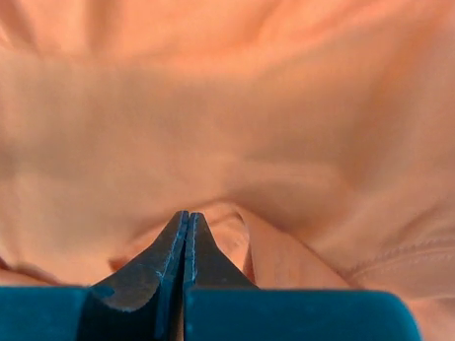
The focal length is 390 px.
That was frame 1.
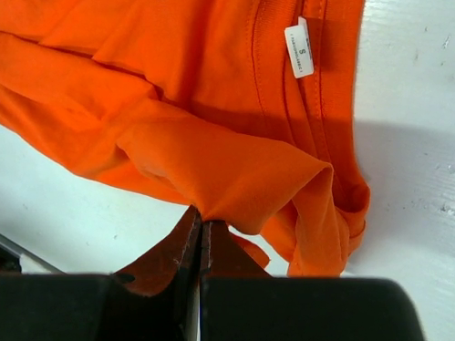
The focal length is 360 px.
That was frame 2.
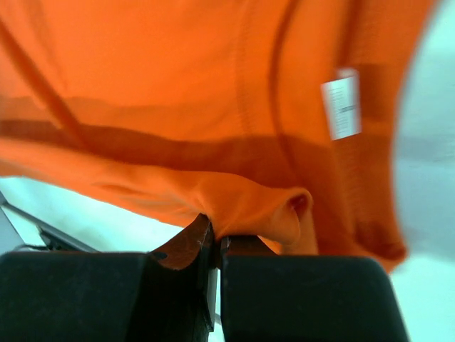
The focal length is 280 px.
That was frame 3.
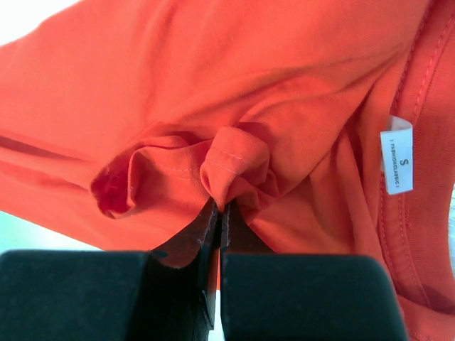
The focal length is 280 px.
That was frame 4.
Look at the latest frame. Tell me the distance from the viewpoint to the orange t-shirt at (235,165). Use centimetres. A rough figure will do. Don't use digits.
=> thirteen centimetres
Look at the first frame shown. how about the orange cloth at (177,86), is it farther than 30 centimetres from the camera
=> no
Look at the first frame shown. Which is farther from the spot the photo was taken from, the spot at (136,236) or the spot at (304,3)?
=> the spot at (136,236)
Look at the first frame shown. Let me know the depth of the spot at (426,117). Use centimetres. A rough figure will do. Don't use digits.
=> fourteen centimetres
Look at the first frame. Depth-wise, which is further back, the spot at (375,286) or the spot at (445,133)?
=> the spot at (375,286)
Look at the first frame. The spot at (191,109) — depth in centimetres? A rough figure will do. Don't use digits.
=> seventeen centimetres
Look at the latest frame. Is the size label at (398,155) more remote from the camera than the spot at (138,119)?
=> no
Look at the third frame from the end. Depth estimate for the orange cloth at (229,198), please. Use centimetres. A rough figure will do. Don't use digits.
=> fifteen centimetres
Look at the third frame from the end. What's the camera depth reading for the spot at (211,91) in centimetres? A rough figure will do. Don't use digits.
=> twenty-four centimetres
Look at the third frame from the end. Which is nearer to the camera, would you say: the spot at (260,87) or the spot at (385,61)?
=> the spot at (385,61)
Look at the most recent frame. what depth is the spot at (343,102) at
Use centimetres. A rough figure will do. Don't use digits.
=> twelve centimetres
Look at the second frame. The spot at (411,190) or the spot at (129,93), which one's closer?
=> the spot at (411,190)
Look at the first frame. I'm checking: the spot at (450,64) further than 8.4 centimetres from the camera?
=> yes
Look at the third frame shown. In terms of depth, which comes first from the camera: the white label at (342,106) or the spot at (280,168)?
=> the white label at (342,106)
